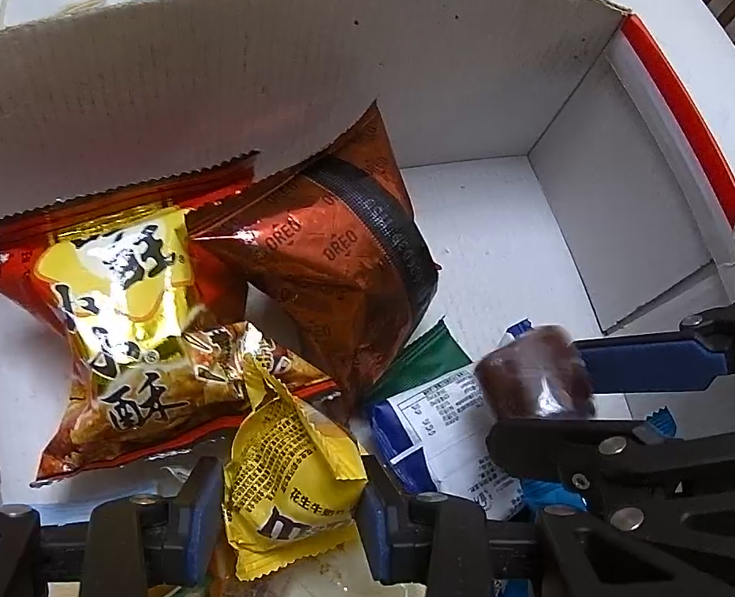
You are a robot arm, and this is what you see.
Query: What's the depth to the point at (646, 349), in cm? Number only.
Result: 16.7
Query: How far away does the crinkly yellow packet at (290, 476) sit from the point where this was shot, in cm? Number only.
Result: 14.2
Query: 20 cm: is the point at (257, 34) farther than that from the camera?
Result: No.
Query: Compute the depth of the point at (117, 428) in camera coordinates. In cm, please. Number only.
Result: 15.9
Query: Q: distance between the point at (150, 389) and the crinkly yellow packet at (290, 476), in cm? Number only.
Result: 4.8
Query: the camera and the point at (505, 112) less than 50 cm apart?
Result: Yes.
